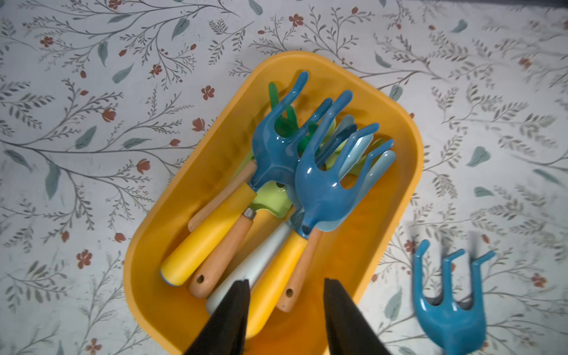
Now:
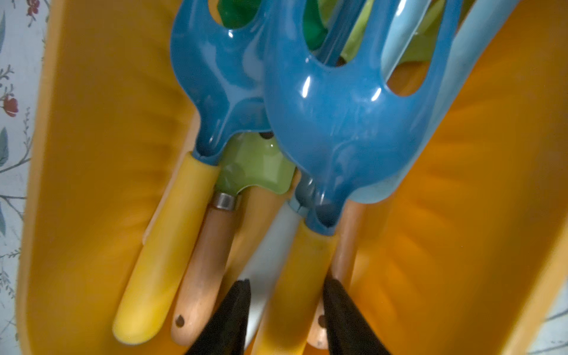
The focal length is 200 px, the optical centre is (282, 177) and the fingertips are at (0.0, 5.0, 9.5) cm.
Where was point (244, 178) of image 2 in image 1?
[262, 204]
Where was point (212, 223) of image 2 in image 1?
[239, 223]
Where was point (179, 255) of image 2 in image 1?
[218, 237]
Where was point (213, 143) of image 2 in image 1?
[256, 181]
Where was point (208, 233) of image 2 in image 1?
[235, 228]
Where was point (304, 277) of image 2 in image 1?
[289, 257]
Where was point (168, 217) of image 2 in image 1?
[221, 212]
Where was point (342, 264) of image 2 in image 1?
[304, 263]
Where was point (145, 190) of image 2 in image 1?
[202, 194]
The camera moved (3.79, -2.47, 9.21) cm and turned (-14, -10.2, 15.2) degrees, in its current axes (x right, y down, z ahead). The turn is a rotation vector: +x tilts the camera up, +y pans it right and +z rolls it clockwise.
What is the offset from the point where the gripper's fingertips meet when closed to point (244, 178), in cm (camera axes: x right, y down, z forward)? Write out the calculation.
Same point in image 1: (262, 204)
Lens distortion: small
Corrected for the turn = (262, 204) rotated by (14, 10.2, -15.2) degrees = (299, 155)
Disparity in x = 299 - 244 = 55 px
Pixels from centre = 299 - 282 = 17 px
Depth = (focal length × move right - pixels from centre × move ahead) / disparity = (200 × 3.79 - 17 × 9.21) / 55 = (758 - 156.57) / 55 = 601.43 / 55 = 10.9 cm
Right of the camera = (x - centre x) × depth / focal length = (244 - 282) × 10.9 / 200 = -2.1 cm
Down from the camera = (y - centre y) × depth / focal length = (178 - 177) × 10.9 / 200 = 0.1 cm
From the fingertips = (right, down, depth) - fingertips = (-2.1, 0.1, 10.9) - (0.0, 5.0, 9.5) = (-2.1, -4.9, 1.4) cm
If I closed now, would that point be between the fingertips? no
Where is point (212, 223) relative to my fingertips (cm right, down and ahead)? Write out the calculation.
Same point in image 1: (239, 223)
Lens distortion: small
Corrected for the turn = (239, 223) rotated by (14, 10.2, -15.2) degrees = (282, 178)
Disparity in x = 282 - 212 = 70 px
Pixels from centre = 282 - 282 = 0 px
Depth = (focal length × move right - pixels from centre × move ahead) / disparity = (200 × 3.79 - 0 × 9.21) / 70 = (758 - 0) / 70 = 758 / 70 = 10.8 cm
Right of the camera = (x - centre x) × depth / focal length = (212 - 282) × 10.8 / 200 = -3.8 cm
Down from the camera = (y - centre y) × depth / focal length = (223 - 177) × 10.8 / 200 = 2.5 cm
From the fingertips = (right, down, depth) - fingertips = (-3.8, 2.5, 10.8) - (0.0, 5.0, 9.5) = (-3.8, -2.5, 1.3) cm
If I closed now, would that point be between the fingertips? no
